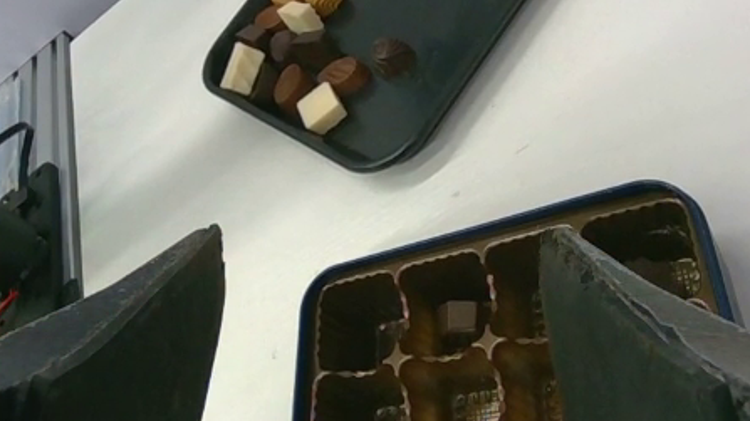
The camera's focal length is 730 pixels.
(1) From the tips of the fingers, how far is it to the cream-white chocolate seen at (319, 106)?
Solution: About 13.2 inches
